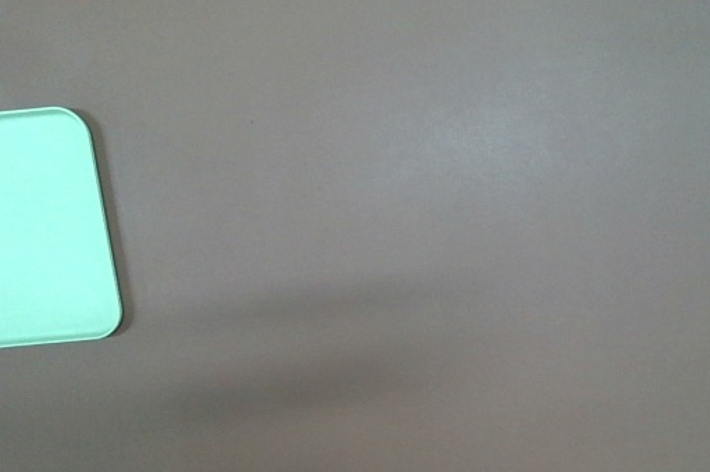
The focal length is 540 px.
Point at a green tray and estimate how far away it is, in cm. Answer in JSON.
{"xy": [35, 264], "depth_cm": 62.6}
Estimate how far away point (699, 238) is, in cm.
60.8
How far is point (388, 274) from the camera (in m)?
0.62
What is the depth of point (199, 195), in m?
0.61
